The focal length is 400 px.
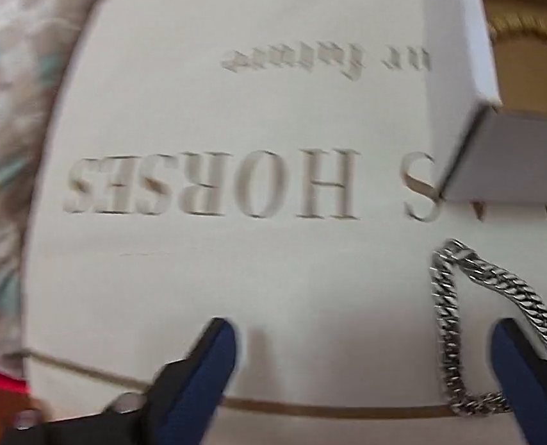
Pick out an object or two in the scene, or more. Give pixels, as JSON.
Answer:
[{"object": "heavy silver chain", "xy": [449, 333]}]

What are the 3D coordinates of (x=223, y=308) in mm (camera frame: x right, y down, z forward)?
(-20, 33, 152)

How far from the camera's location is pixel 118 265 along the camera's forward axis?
6.60 inches

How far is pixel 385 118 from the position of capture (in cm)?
15.6

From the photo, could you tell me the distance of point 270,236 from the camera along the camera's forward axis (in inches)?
6.08

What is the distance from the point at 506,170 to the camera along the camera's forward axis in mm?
106

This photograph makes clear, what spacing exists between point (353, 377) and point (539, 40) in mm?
181

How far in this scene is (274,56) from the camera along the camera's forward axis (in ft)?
0.579

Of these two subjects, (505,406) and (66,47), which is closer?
(505,406)

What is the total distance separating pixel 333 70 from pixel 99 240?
0.437ft

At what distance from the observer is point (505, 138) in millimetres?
87

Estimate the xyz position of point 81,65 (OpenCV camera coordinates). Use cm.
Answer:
(-12.5, -9.3, 21.0)

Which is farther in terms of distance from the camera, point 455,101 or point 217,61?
point 217,61

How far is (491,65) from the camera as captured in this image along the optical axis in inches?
3.05

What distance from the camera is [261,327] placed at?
0.147 metres

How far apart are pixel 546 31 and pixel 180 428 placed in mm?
219

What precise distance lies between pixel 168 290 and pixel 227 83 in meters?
0.097

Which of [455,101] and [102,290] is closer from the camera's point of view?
[455,101]
